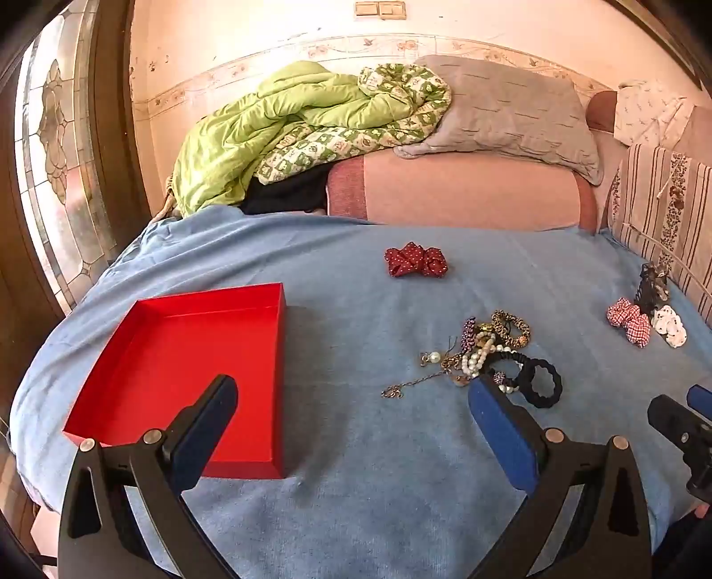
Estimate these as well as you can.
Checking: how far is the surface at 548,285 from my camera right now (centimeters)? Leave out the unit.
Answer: 37.1
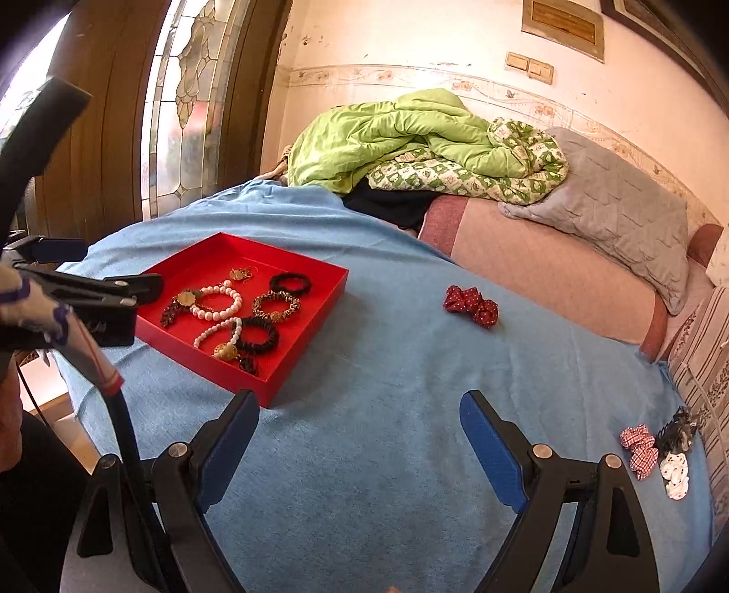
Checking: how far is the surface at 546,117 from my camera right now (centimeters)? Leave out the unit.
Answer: 58.6
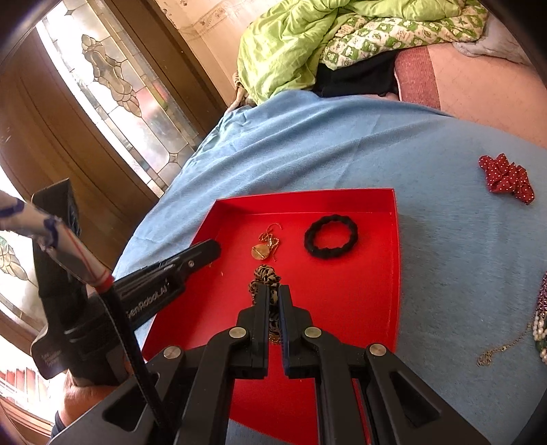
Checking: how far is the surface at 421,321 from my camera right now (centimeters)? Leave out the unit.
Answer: 13.3
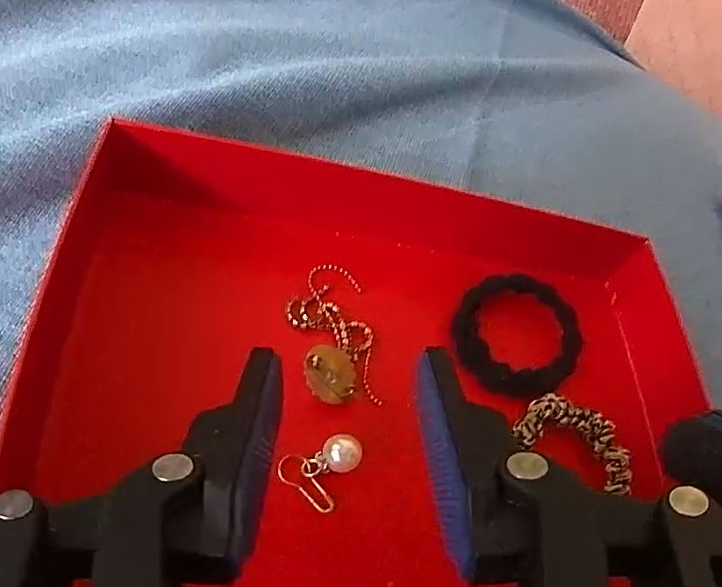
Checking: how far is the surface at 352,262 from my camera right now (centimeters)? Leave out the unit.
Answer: 20.5
